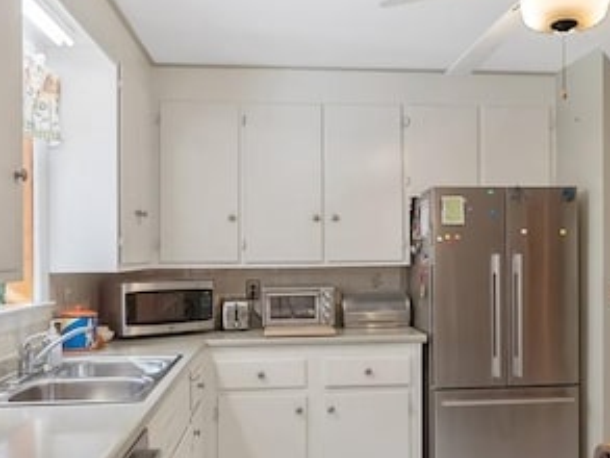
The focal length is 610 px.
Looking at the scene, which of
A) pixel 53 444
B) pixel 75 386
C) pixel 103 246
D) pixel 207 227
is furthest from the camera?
pixel 207 227

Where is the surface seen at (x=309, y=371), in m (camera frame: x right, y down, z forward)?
(0.03, 0.75, 3.16)

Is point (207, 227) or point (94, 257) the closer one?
point (94, 257)

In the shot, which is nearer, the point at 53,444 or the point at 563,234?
the point at 53,444

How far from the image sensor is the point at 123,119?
290cm

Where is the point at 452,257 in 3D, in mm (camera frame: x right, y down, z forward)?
(777, 151, 3136)

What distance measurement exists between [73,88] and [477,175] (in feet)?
7.13

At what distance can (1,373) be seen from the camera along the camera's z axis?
2180 mm

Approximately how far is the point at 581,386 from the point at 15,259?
282 cm

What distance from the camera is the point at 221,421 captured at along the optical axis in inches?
123

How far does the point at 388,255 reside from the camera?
3502 mm

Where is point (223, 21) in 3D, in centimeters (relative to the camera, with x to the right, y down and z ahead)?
(-36, -94, 286)

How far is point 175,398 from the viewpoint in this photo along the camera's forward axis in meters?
2.24

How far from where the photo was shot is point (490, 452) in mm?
3090

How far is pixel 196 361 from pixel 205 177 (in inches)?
44.2

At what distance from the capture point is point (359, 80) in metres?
3.55

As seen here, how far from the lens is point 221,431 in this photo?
3128mm

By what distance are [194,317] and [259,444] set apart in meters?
0.79

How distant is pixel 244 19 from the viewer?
2.82 m

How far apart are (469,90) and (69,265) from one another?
236 centimetres

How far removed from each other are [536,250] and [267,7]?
180cm

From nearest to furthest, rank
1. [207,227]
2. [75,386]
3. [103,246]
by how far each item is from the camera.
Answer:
[75,386] < [103,246] < [207,227]
